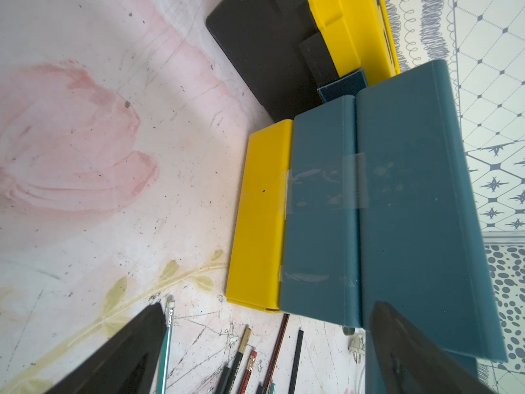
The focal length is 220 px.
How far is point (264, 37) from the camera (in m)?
0.268
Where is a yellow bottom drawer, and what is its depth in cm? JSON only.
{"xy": [260, 210], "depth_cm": 25.8}
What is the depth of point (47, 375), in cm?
14.1
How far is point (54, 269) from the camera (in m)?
0.150
